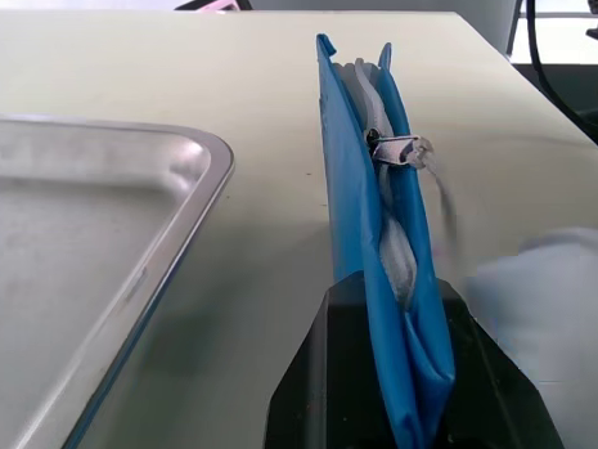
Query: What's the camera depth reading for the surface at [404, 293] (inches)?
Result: 2.8 in, roughly.
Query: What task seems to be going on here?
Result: A gripper seems to be holding a zippered pouch upright, possibly so that it can be opened or closed.
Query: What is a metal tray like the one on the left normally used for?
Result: It is normally used for holding or carrying items.
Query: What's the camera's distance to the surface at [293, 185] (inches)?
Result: It's about 10.6 in away.
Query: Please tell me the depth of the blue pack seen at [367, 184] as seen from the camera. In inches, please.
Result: 3.5 in from the camera.
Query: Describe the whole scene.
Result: A blue pouch with a grey zipper is held upright between dark gripper jaws above a pale tabletop. A shiny metal tray sits on the left, and a blurry whitish shape is on the right. A dark cable hangs near the upper right corner.
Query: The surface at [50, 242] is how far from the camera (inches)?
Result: It's about 9.4 in away.
